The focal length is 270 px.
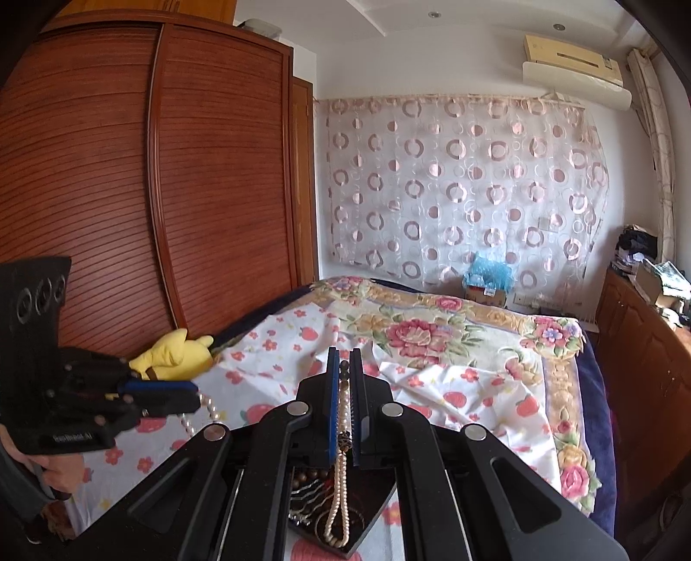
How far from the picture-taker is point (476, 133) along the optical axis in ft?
4.762

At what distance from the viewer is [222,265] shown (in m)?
1.025

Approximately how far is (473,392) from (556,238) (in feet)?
4.667

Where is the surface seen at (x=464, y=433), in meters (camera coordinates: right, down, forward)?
(0.035, 0.042, 0.064)

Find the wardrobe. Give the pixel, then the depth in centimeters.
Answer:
(130, 194), 63.4 centimeters

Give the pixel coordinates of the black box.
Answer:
[372, 509]

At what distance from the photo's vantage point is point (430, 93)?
4.906ft

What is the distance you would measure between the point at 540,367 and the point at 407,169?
1.601 m

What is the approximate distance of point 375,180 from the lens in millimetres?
1973

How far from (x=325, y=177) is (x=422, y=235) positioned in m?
0.974

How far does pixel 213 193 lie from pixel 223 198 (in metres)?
0.053

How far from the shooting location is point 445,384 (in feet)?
2.601

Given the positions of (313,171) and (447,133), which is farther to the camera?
(313,171)

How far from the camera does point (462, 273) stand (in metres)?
1.903

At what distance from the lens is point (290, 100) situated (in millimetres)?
1085

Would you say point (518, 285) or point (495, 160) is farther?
point (518, 285)

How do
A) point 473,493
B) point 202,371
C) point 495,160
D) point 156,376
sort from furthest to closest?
1. point 495,160
2. point 202,371
3. point 156,376
4. point 473,493

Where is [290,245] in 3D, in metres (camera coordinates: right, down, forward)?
(-0.285, -0.242, 1.377)

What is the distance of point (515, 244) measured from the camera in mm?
1615
